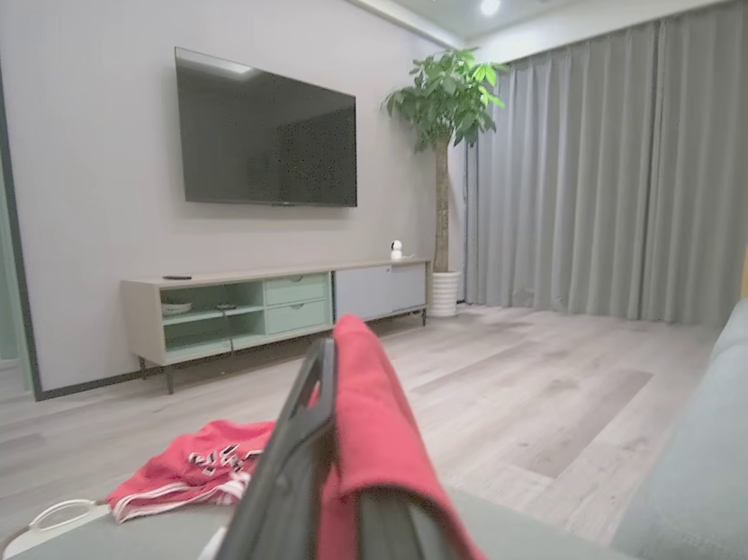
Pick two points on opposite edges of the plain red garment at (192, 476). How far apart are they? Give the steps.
Actual span: about 8.6 cm
Endpoints: (186, 434), (197, 502)
Span in pixels = sqrt((197 - 186)^2 + (502 - 434)^2) = 69 px
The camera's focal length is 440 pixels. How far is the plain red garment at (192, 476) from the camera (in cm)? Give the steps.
Depth = focal length * actual span / span in pixels = 440 * 8.6 / 69 = 54.8 cm
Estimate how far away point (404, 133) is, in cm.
339.8
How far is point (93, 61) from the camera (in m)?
1.94
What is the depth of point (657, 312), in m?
3.18
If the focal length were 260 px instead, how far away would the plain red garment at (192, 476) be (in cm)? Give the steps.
Depth = focal length * actual span / span in pixels = 260 * 8.6 / 69 = 32.4 cm
